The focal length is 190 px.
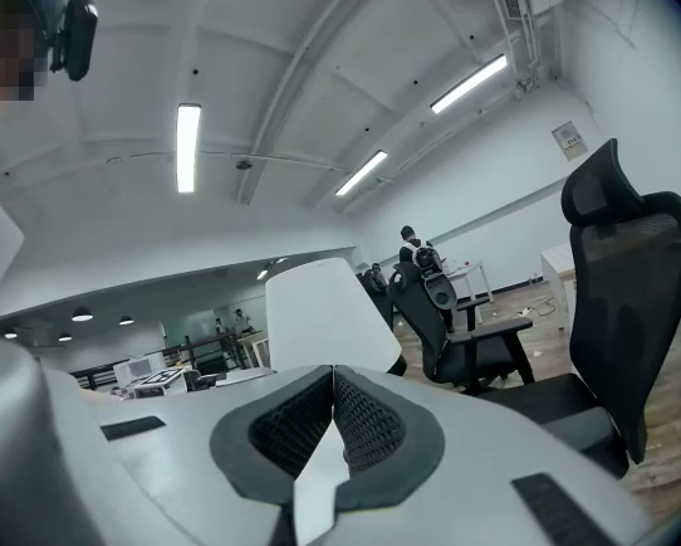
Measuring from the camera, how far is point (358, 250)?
5028 millimetres

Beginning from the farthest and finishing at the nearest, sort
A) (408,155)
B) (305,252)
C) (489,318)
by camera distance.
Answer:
(305,252)
(408,155)
(489,318)

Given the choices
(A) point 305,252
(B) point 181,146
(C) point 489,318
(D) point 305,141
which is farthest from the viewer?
(A) point 305,252

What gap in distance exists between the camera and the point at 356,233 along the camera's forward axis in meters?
5.034

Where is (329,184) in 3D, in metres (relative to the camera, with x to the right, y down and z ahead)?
(-0.215, -1.849, 3.749)

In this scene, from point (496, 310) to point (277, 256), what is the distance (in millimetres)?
3995

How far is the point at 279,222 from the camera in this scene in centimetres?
390.2

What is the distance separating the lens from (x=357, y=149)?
309.8 centimetres

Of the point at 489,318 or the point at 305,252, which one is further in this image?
the point at 305,252

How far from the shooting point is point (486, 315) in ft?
7.855

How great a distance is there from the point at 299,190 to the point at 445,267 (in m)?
3.241

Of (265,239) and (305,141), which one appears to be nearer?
(305,141)

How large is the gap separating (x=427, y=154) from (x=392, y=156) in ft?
2.313

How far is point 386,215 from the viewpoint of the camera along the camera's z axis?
422.6 cm

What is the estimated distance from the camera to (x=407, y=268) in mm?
1204

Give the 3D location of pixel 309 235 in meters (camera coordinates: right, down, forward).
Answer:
(-0.707, -0.857, 4.294)

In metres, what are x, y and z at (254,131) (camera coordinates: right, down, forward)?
(-1.218, -2.034, 2.207)

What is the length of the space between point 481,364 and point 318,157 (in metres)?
3.673

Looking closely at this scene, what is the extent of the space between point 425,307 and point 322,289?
1.157 meters

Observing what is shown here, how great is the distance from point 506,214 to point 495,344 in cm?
283.4

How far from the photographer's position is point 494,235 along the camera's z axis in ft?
9.079

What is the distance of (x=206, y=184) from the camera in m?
2.707

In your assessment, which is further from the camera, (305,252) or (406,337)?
(305,252)
